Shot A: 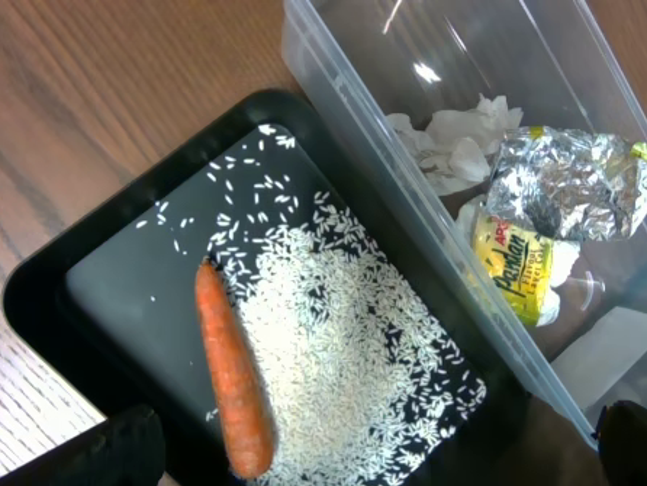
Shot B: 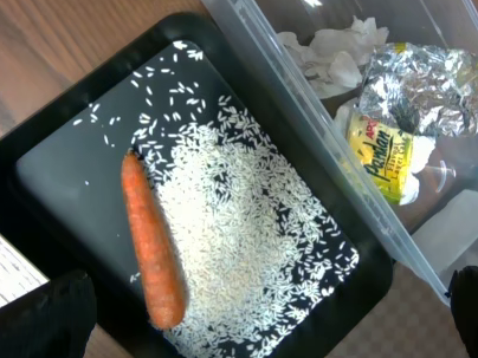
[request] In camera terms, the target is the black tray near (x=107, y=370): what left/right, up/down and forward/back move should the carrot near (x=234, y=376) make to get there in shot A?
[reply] 7.3 centimetres left; 0.3 centimetres up; 0.1 centimetres back
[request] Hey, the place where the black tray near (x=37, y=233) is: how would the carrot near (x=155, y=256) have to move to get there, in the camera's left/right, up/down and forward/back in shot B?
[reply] 8.2 centimetres left; 1.8 centimetres up; 0.6 centimetres back
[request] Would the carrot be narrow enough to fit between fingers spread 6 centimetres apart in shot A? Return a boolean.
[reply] true
